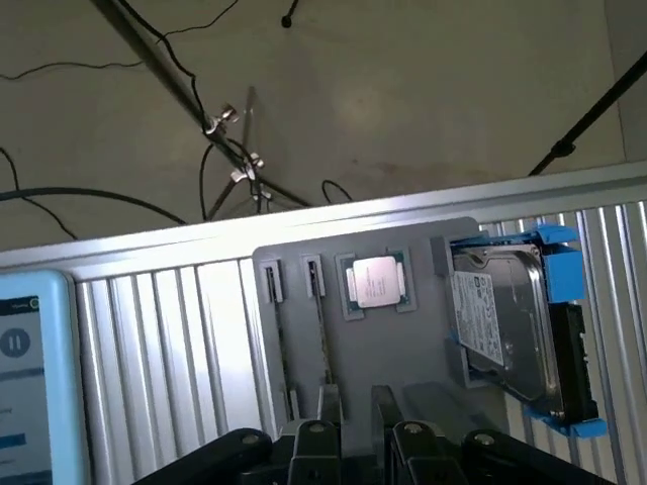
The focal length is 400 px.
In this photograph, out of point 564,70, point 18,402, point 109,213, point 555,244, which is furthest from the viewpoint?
point 564,70

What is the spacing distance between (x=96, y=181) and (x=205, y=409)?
107.4cm

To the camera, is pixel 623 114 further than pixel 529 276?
Yes

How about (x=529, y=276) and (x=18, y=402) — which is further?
(x=18, y=402)

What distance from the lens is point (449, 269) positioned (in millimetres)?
323

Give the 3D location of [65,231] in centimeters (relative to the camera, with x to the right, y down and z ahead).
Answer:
(-77.0, -4.6, 117.8)

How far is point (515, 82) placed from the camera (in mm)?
1266

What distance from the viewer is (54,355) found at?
1.042 ft

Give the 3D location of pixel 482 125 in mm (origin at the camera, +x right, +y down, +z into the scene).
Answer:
(506, -384, 1253)

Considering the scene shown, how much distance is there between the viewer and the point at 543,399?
0.223 metres

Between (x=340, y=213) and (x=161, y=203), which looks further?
(x=161, y=203)

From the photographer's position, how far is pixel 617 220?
0.378 m

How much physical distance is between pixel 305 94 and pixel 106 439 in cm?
110.2

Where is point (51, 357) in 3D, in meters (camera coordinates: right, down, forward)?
(-0.219, 0.089, 0.318)

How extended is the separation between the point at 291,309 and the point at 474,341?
153 millimetres

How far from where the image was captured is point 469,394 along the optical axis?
1.176ft

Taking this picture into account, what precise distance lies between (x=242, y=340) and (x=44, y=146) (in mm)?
1199

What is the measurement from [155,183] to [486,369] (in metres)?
1.136

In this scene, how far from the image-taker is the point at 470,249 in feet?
0.977

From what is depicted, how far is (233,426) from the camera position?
1.165 ft

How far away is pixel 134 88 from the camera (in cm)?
121.3

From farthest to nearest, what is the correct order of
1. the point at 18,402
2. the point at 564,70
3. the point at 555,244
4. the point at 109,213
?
the point at 564,70 > the point at 109,213 > the point at 18,402 > the point at 555,244

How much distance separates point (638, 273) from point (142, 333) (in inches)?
18.43
